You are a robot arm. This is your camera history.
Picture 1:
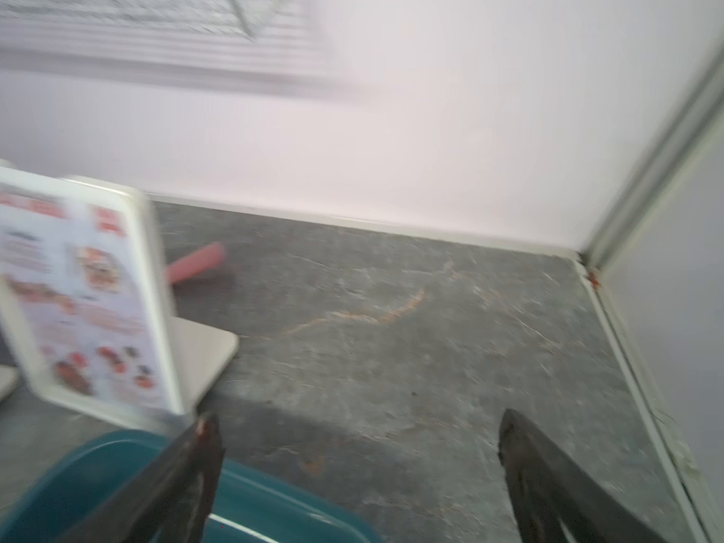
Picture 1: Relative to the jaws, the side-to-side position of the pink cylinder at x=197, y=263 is 8.1 in to the left.
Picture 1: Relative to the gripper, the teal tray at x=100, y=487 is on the left.
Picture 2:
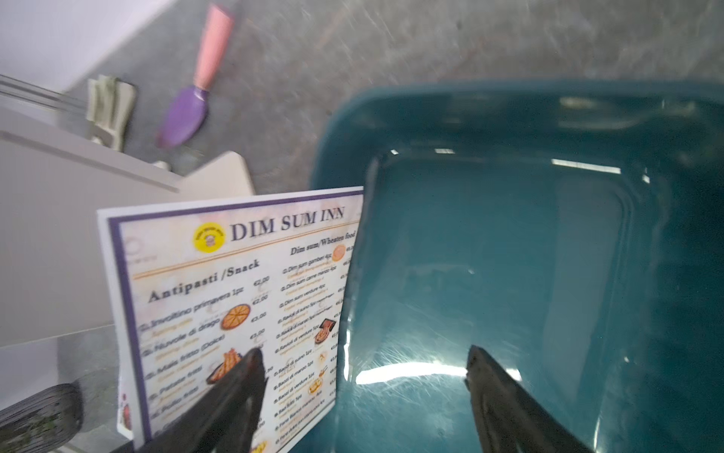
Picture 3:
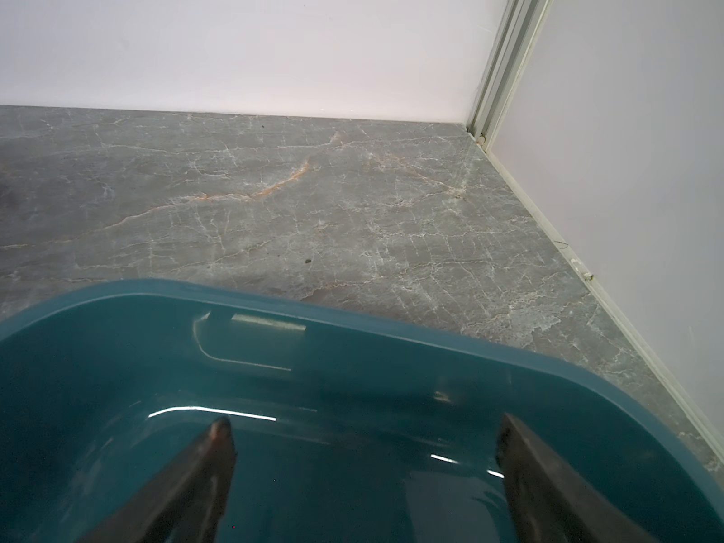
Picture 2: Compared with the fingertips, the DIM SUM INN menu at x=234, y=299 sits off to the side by 2.8 in to the left.
